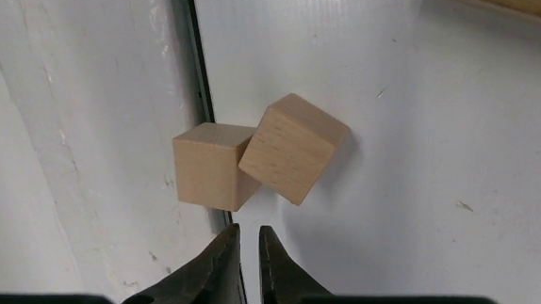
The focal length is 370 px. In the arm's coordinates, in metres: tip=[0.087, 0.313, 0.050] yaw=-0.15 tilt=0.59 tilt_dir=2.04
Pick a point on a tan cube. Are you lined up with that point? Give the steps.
Tan cube: pixel (297, 137)
Spot straight below the gripper: (280, 195)
Gap right in the image ≈ 0.016 m
Gap up in the image ≈ 0.039 m
Image right, in the arm's axes = (cos(yaw), sin(yaw)) = (cos(-0.15), sin(-0.15)) = (0.989, -0.149)
Image up, in the arm's axes = (-sin(yaw), cos(yaw)) = (0.149, 0.989)
Move = gap right × image right + gap up × image up = 0.016 × (0.989, -0.149) + 0.039 × (0.149, 0.989) = (0.022, 0.036) m
New position = tip + move = (0.087, 0.313) + (0.022, 0.036) = (0.109, 0.349) m
Length of the move = √(0.022² + 0.036²) = 0.042 m
Lined up (within 0.02 m)? 0.042 ≥ 0.02, so no
